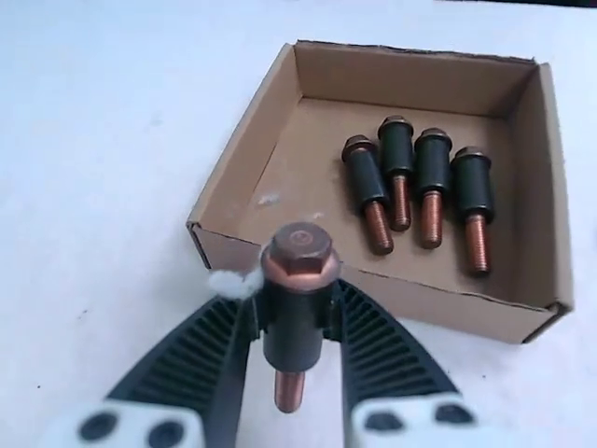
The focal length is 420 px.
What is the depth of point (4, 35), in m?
0.408
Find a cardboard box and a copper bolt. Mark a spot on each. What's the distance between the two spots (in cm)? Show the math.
Cardboard box: pixel (324, 93), depth ≈ 29.3 cm
Copper bolt: pixel (432, 212), depth ≈ 22.4 cm
Gap in the image plane ≈ 10.1 cm
Depth gap = 29.3 - 22.4 = 6.9 cm
Distance = √(gap in the image plane² + depth gap²) = √(10.1² + 6.9²) = 12.2 cm
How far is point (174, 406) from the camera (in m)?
0.081
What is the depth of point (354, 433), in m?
0.075
